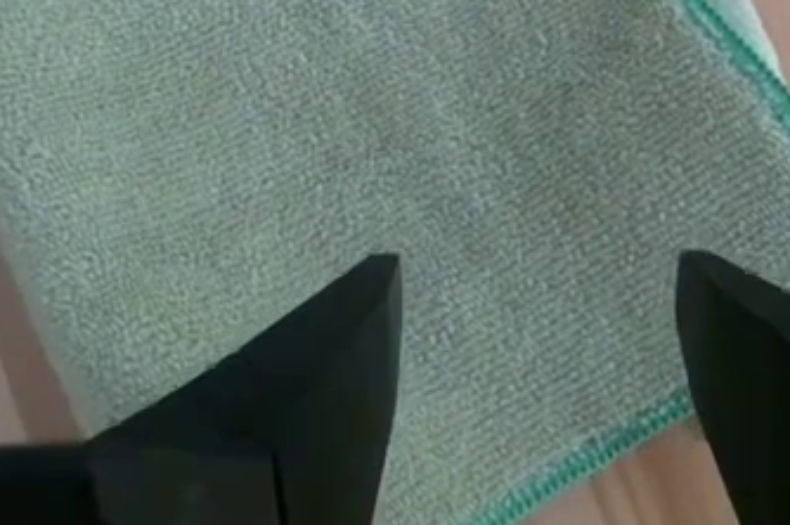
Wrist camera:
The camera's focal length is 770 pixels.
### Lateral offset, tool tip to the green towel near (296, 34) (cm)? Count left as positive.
+5.3

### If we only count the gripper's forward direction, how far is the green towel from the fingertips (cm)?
8.6

